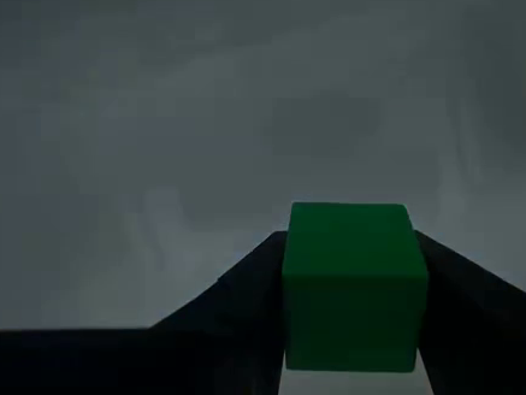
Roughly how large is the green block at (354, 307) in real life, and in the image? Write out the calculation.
Real size ≈ 3.8 cm
Opposite edges: (353, 369), (356, 204)
Apparent size = √((356 − 353)² + (369 − 204)²) = 165 px
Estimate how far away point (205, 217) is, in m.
0.142
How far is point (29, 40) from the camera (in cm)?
13.1
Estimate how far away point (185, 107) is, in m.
0.134
